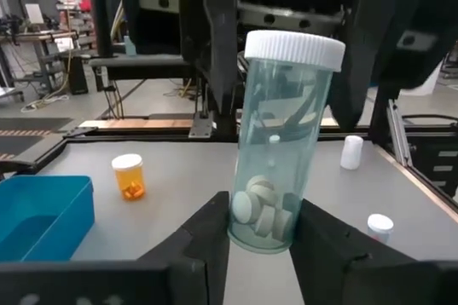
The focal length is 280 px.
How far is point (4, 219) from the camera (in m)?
0.38
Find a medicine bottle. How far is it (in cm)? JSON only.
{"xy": [278, 146], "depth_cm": 8.0}
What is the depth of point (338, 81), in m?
0.12
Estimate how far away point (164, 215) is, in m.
0.42
